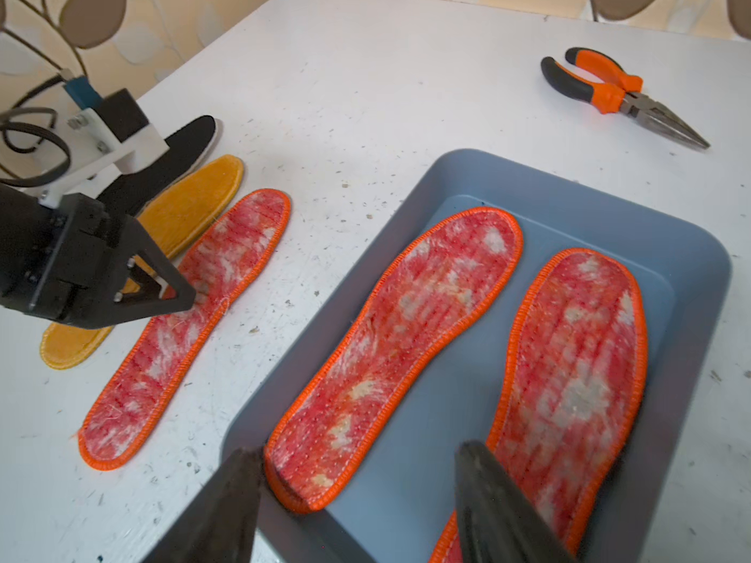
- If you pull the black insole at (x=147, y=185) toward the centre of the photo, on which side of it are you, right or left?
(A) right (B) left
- (A) right
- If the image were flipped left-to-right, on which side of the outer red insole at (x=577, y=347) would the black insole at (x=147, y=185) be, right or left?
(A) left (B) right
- (B) right
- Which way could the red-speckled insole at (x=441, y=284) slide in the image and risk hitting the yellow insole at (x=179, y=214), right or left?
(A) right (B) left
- (B) left
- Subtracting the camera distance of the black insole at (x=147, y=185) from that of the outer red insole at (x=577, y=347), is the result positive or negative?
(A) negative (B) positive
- (A) negative
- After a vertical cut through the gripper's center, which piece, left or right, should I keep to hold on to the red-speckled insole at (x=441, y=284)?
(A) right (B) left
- (A) right
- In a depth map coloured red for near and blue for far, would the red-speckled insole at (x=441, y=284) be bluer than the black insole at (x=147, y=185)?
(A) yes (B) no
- (B) no
